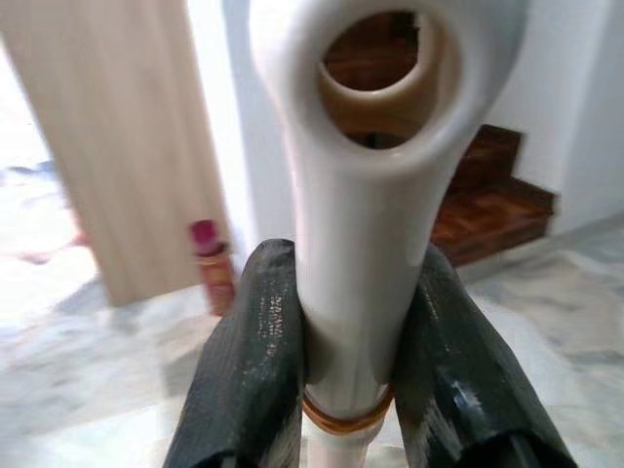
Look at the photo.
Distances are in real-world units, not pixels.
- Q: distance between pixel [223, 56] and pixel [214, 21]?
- The distance is about 8 centimeters.
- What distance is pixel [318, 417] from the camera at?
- It's roughly 9 centimeters from the lens.
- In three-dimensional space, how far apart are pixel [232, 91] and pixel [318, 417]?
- They're about 84 centimeters apart.
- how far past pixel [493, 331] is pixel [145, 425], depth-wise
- Pixel [145, 425] is 88 centimeters farther back.
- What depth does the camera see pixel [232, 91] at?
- 84 centimeters.
